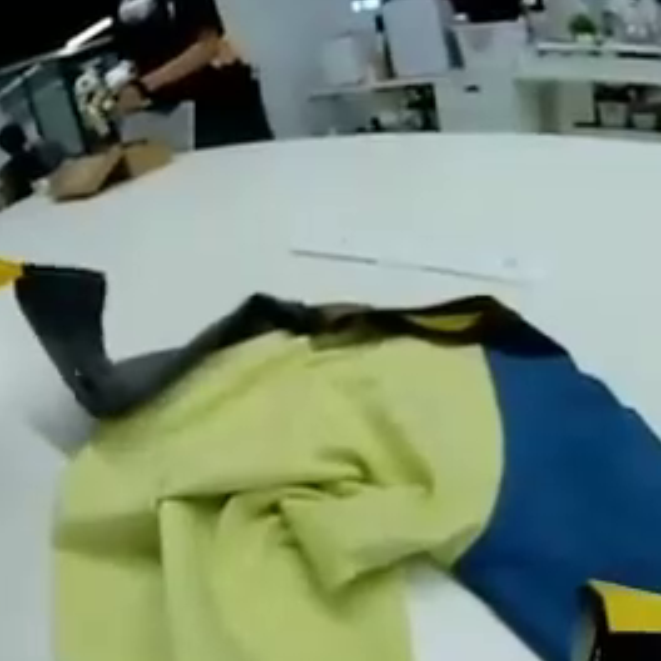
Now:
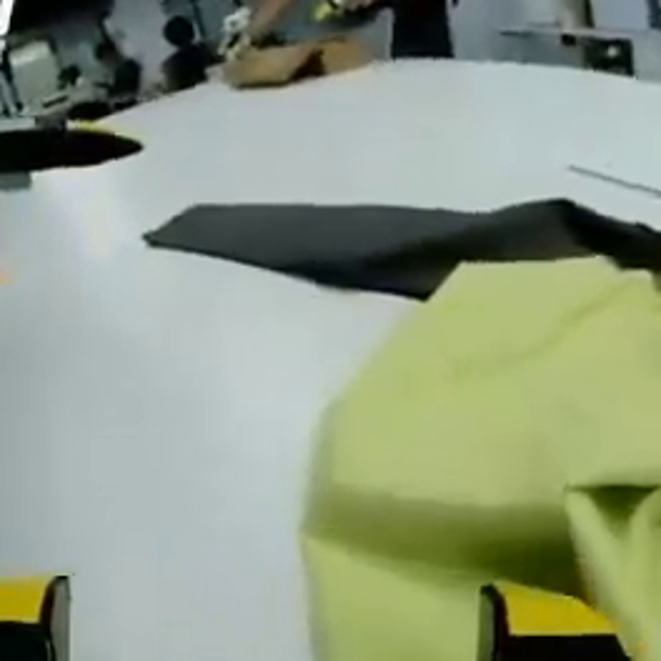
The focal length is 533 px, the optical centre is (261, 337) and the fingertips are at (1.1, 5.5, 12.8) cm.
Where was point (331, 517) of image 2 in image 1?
[63, 533]
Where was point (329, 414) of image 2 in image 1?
[63, 473]
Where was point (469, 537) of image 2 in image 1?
[132, 536]
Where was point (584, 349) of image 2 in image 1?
[241, 405]
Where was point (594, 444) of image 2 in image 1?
[201, 468]
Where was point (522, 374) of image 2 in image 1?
[189, 430]
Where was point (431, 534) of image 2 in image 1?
[111, 537]
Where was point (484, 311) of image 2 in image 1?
[188, 386]
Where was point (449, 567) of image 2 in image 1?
[124, 555]
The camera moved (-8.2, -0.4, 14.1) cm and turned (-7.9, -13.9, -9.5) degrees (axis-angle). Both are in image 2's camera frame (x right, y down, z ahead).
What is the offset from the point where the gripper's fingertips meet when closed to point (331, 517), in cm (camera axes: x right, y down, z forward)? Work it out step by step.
Same point in image 1: (63, 533)
Lens distortion: too large to triangulate
Depth: about 18.3 cm
Right of the camera: about 2.5 cm
Down from the camera: about 6.5 cm
From the fingertips = (right, down, depth) - fingertips = (2.5, 6.5, 18.3) - (1.1, 5.5, 12.8) = (1.4, 1.0, 5.5) cm
Would the fingertips close on that exact spot? no
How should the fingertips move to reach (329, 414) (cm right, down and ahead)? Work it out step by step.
Same point in image 1: (63, 473)
Lens distortion: too large to triangulate
Depth: about 21.8 cm
Right of the camera = (x - centre x) * depth / focal length = (329 - 261) * 21.8 / 533 = 2.8 cm
Down from the camera = (y - centre y) * depth / focal length = (414 - 337) * 21.8 / 533 = 3.1 cm
From the fingertips = (right, down, depth) - fingertips = (2.8, 3.1, 21.8) - (1.1, 5.5, 12.8) = (1.7, -2.4, 9.0) cm
Would the fingertips close on that exact spot? no
